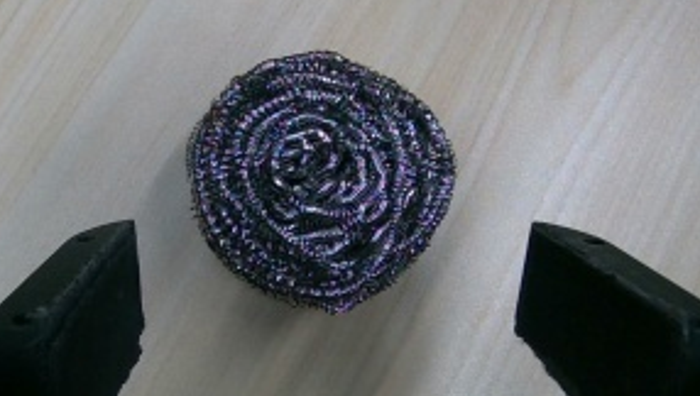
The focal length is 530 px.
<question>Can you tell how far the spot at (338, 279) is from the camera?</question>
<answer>Approximately 108 mm</answer>
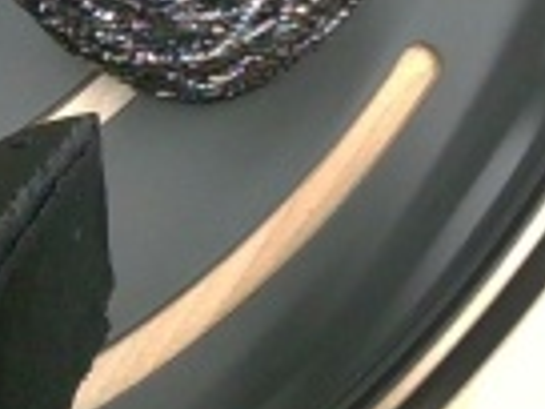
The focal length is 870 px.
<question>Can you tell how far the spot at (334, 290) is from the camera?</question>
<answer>Approximately 158 mm</answer>
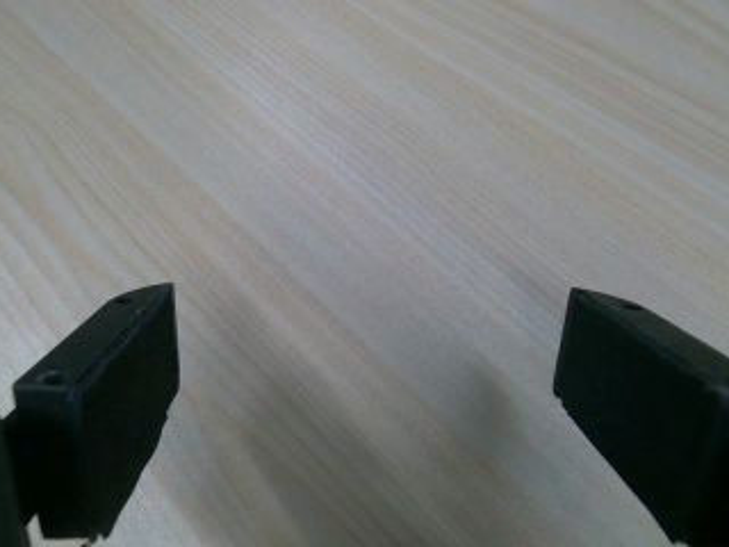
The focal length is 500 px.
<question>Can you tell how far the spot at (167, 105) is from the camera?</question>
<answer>Approximately 146 mm</answer>
